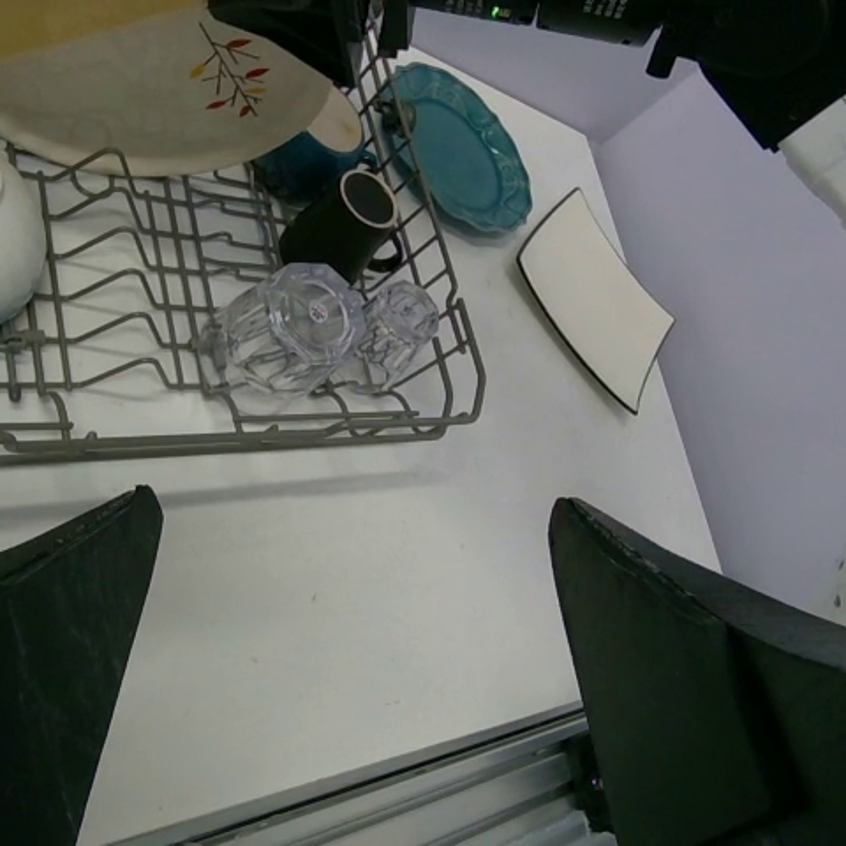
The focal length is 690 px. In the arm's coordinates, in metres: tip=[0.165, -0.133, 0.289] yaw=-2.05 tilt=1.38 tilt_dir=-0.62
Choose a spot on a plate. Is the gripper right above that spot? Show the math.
Plate: at (154, 80)
Going straight down, the gripper lands at: (33, 649)
Offset right in the image ≈ -0.022 m (as if seen from straight overhead; perspective puts the point's pixel right of the landing spot)
Offset up in the image ≈ 0.331 m
Image right, in the arm's axes = (cos(yaw), sin(yaw)) = (cos(-2.05), sin(-2.05)) = (-0.461, -0.887)
Image up, in the arm's axes = (-sin(yaw), cos(yaw)) = (0.887, -0.461)
Move = offset right × image right + offset up × image up = -0.022 × (-0.461, -0.887) + 0.331 × (0.887, -0.461) = (0.304, -0.133) m
Target = tip + move = (0.165, -0.133) + (0.304, -0.133) = (0.469, -0.266) m
Distance to move = √(0.304² + (-0.133)²) = 0.332 m
Lined up (within 0.02 m)? 0.332 ≥ 0.02, so no
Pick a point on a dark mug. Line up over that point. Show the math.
Dark mug: at (341, 230)
Going straight down, the gripper lands at: (33, 649)
Offset right in the image ≈ 0.123 m
Offset up in the image ≈ 0.292 m
Image right, in the arm's axes = (cos(yaw), sin(yaw)) = (cos(-2.05), sin(-2.05)) = (-0.461, -0.887)
Image up, in the arm's axes = (-sin(yaw), cos(yaw)) = (0.887, -0.461)
Move = offset right × image right + offset up × image up = 0.123 × (-0.461, -0.887) + 0.292 × (0.887, -0.461) = (0.202, -0.244) m
Target = tip + move = (0.165, -0.133) + (0.202, -0.244) = (0.367, -0.377) m
Distance to move = √(0.202² + (-0.244)²) = 0.317 m
Lined up to begin with (within 0.02 m)? 0.317 ≥ 0.02, so no
